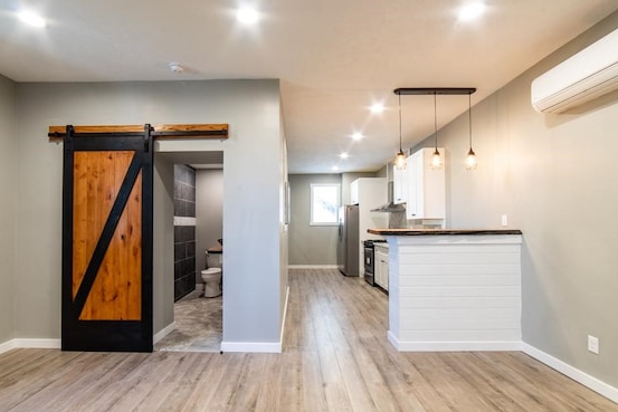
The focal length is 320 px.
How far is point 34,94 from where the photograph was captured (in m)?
3.15

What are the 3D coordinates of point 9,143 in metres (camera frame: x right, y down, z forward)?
(-3.01, -0.62, 3.04)

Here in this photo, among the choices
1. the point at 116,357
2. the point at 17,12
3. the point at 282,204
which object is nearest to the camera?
the point at 17,12

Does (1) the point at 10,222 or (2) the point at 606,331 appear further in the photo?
(1) the point at 10,222

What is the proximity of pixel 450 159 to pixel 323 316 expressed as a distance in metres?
2.88

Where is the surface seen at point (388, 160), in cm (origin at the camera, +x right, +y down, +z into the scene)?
(178, -103, 742)

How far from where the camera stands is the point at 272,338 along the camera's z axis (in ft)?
10.0

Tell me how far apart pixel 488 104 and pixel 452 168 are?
1.07 metres

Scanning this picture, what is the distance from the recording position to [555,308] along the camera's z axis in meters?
2.85

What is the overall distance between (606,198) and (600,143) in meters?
0.41

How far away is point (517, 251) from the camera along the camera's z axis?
327 centimetres

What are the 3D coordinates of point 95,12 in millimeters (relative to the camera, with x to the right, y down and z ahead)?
(-1477, -1330, 2161)

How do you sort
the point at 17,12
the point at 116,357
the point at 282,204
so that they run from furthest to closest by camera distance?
the point at 282,204 → the point at 116,357 → the point at 17,12

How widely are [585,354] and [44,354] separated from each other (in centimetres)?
472

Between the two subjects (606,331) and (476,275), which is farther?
(476,275)

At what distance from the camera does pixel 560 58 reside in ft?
9.28

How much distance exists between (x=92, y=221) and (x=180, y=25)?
205cm

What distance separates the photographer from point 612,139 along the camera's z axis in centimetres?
241

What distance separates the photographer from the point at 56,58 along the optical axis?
2.71 metres

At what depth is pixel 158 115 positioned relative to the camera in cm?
318

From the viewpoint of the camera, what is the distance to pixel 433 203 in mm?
4868

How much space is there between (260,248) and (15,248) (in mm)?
2502

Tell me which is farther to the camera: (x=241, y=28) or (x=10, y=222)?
(x=10, y=222)
